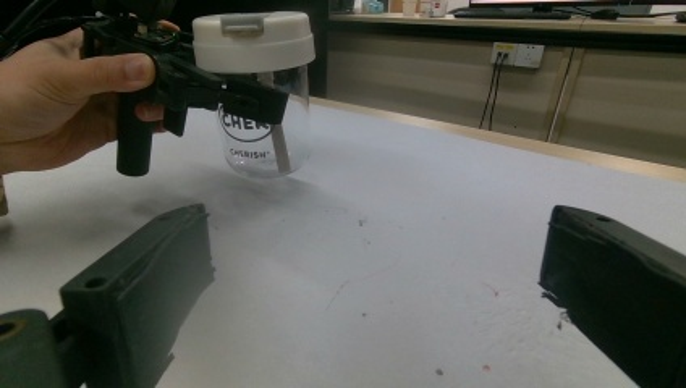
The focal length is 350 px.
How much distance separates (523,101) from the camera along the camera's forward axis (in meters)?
1.338

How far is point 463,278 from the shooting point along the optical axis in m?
0.209

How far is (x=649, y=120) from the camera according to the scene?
3.808ft

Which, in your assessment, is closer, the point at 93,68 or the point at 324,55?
the point at 93,68

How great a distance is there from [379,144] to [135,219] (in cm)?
25.0

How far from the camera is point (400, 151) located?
382mm

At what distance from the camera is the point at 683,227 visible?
0.252 meters

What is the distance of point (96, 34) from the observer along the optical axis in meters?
0.208

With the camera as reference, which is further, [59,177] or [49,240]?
[59,177]

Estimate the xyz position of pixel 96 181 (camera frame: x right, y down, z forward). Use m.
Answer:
(-0.231, -0.011, 0.327)

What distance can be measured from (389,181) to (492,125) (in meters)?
1.281

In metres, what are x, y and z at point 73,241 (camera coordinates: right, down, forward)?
(-0.190, 0.034, 0.247)

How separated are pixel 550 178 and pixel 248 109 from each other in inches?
10.71

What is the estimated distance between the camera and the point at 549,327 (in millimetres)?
177

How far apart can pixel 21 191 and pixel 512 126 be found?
1478mm

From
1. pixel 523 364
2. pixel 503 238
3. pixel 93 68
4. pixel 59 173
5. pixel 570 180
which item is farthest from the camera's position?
pixel 59 173

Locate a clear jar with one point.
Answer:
(262, 122)

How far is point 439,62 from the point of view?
142.5cm
